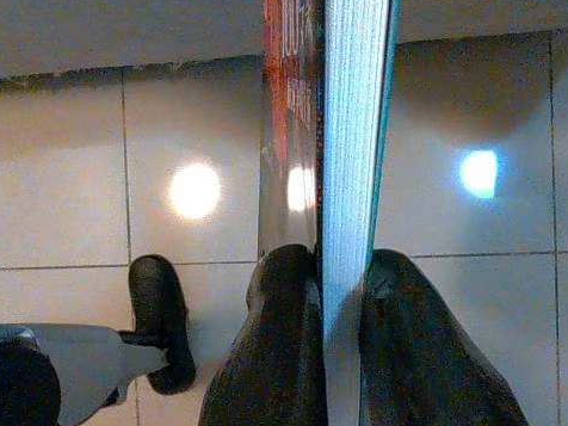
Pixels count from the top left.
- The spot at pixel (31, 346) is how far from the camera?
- 14.7 inches
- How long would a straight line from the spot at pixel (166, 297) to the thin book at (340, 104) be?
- 24.2 inches
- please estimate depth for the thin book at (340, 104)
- 3.0 inches
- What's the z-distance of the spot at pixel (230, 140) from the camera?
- 25.4 inches
